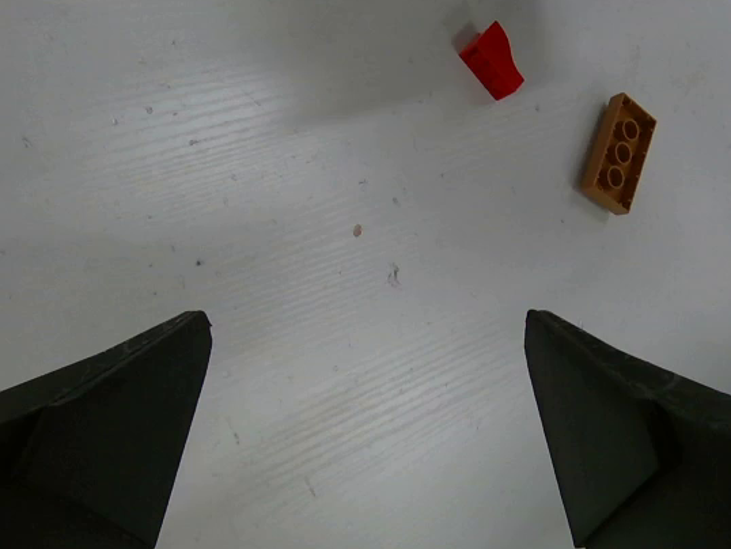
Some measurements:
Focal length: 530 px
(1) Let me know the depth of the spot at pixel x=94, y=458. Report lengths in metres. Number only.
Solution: 0.094
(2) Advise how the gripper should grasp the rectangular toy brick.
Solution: Grip it across its long sides.
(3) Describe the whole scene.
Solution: Two dark gripper fingers reach in from the lower left and lower right over a worn, whitish surface. Near the upper right lie a small red sloped toy brick and an orange-brown rectangular brick with its hollow underside showing. The rest of the surface is empty apart from specks and scuffs.
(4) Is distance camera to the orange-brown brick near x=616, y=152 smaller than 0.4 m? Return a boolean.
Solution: true
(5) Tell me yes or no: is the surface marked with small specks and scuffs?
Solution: Yes, small specks and scuffs are scattered across it.
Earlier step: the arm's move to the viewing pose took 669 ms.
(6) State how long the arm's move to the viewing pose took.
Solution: The move to the viewing pose took 669 ms.
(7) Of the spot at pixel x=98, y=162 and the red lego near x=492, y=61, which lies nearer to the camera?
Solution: spot at pixel x=98, y=162
